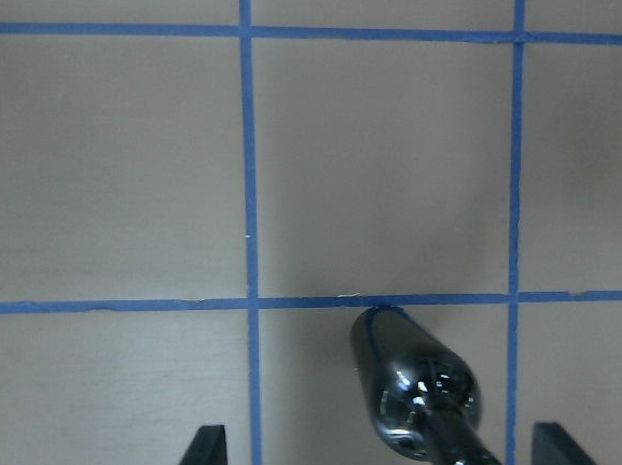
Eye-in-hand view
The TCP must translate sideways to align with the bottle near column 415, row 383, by 3.3 centimetres right.
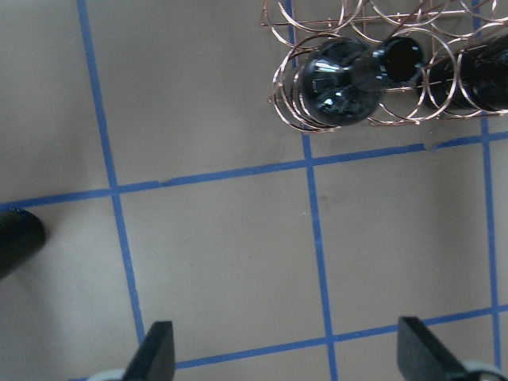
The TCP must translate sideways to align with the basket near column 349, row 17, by 10.1 centimetres right.
